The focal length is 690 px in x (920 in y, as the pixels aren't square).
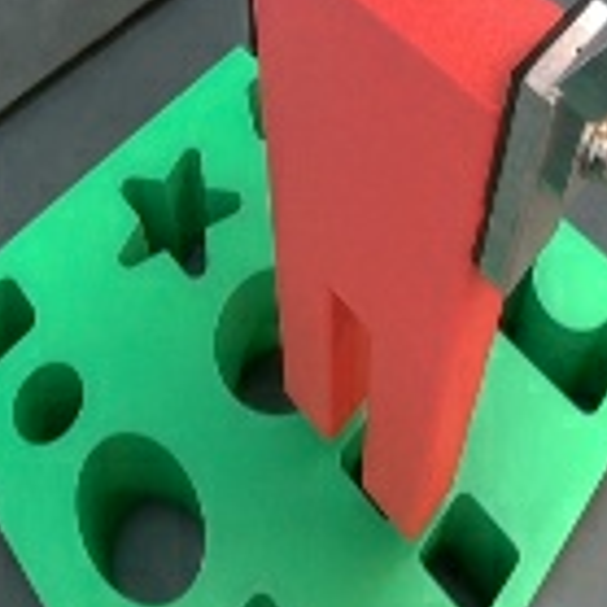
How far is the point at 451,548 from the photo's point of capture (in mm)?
277

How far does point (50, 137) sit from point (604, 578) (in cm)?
33.2

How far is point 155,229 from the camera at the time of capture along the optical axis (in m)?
0.33

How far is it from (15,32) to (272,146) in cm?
29.4

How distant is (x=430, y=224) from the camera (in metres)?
0.13

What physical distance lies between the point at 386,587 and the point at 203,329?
103 millimetres

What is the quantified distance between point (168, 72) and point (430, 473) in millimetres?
287

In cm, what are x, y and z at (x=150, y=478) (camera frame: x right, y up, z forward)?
(-6.2, -5.3, 28.6)

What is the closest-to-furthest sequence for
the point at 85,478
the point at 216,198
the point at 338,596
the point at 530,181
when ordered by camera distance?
the point at 530,181 < the point at 338,596 < the point at 85,478 < the point at 216,198

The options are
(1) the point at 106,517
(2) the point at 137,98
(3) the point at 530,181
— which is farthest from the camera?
(2) the point at 137,98

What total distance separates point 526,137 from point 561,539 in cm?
16.4

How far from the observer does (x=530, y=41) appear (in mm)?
111

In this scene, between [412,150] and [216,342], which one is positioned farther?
[216,342]

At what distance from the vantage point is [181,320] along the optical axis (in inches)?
11.02

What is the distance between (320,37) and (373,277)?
0.05 meters

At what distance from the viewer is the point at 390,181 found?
0.449ft

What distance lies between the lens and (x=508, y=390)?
10.27 inches

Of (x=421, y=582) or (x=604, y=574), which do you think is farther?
(x=604, y=574)

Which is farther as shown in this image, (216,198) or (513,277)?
(216,198)

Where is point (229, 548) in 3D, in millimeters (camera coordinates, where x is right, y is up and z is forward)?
(-25, -63, 241)

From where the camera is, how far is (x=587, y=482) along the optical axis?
24.4cm

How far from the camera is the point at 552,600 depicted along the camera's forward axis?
0.905ft

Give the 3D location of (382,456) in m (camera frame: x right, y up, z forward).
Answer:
(0.024, -0.035, 0.208)
